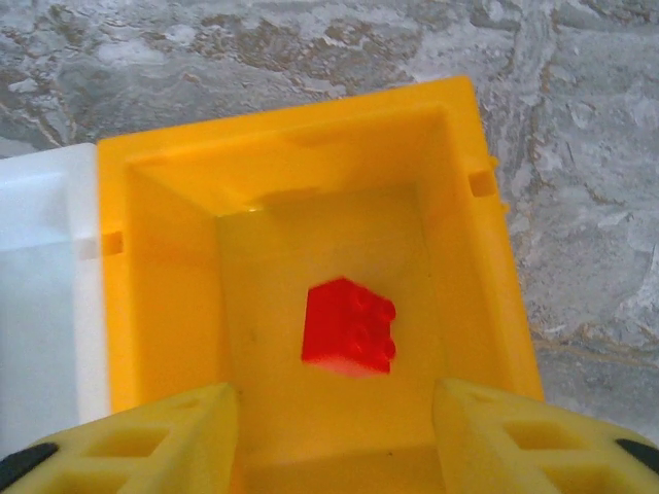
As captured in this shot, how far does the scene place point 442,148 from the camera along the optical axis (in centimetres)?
12.9

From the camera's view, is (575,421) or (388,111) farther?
(388,111)

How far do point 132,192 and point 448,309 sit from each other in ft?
0.406

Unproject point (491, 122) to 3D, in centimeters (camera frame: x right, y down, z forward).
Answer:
(7.9, -6.1, 19.7)

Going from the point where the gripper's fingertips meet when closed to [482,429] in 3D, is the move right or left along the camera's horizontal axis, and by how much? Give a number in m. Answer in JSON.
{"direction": "right", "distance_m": 0.024}

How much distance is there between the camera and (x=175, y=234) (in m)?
0.150

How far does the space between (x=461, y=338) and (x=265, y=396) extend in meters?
0.094

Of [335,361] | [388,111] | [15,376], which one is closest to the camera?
[388,111]

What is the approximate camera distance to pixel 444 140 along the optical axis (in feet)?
0.410

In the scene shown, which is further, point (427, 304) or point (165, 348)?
point (427, 304)

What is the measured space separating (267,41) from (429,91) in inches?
5.06

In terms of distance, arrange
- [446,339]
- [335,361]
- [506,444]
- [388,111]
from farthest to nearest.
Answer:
[446,339] → [335,361] → [388,111] → [506,444]

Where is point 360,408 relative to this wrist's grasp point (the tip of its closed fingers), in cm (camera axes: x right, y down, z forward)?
(1.3, 3.7, 8.8)

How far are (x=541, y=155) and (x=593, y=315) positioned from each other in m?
0.078

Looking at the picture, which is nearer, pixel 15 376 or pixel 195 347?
pixel 195 347

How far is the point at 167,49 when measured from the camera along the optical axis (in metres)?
0.218

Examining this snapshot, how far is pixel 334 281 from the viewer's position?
0.161 m

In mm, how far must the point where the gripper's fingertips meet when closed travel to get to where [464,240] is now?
62

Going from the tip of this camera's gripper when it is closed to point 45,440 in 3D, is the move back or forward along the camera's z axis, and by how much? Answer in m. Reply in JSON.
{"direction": "back", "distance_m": 0.028}

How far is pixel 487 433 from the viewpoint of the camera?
0.065 m

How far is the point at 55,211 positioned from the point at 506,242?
0.161 metres

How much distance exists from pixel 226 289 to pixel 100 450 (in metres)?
0.129

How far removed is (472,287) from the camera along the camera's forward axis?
12.4 cm

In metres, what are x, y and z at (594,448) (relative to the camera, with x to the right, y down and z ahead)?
(0.040, 0.030, 0.060)

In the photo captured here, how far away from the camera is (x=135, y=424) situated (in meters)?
0.071

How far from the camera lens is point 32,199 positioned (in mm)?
139

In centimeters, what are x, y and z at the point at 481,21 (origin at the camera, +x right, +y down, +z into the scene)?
(7.7, -11.6, 20.4)
